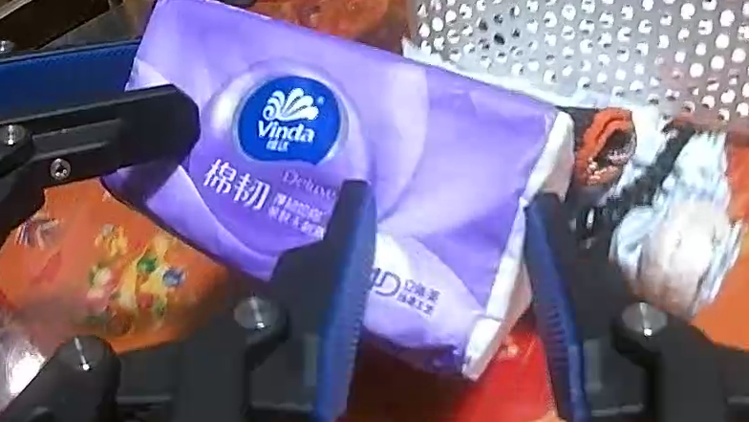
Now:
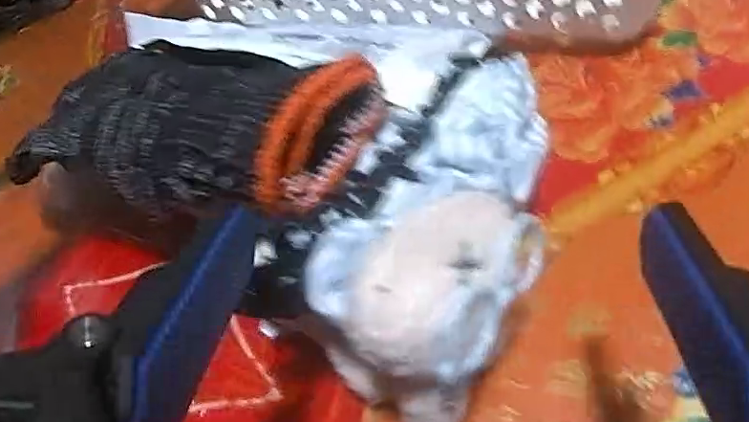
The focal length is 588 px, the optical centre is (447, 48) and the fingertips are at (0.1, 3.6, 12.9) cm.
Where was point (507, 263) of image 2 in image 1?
[731, 250]
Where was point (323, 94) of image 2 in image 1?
[602, 131]
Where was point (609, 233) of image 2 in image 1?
[748, 264]
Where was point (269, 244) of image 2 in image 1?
[576, 219]
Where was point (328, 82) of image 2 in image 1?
[604, 124]
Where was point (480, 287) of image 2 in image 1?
[718, 260]
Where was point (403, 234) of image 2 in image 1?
[687, 219]
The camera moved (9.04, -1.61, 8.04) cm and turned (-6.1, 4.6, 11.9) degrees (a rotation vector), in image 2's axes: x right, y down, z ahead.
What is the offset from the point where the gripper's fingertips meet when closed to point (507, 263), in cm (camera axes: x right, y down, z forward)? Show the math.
In image 1: (731, 250)
Lens distortion: too large to triangulate
Estimated depth ≈ 13.2 cm
Right of the camera ≈ 1.4 cm
Down from the camera ≈ 5.1 cm
From the fingertips = (right, down, depth) − fingertips = (1.4, 5.1, 13.2) − (0.1, 3.6, 12.9) = (1.3, 1.5, 0.3) cm
Between the fingers? maybe
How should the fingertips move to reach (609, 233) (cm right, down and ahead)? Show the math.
In image 1: (748, 264)
Lens distortion: too large to triangulate
Estimated depth ≈ 19.7 cm
Right of the camera ≈ 5.8 cm
Down from the camera ≈ 6.6 cm
From the fingertips = (right, down, depth) − fingertips = (5.8, 6.6, 19.7) − (0.1, 3.6, 12.9) = (5.7, 3.0, 6.8) cm
Between the fingers? no
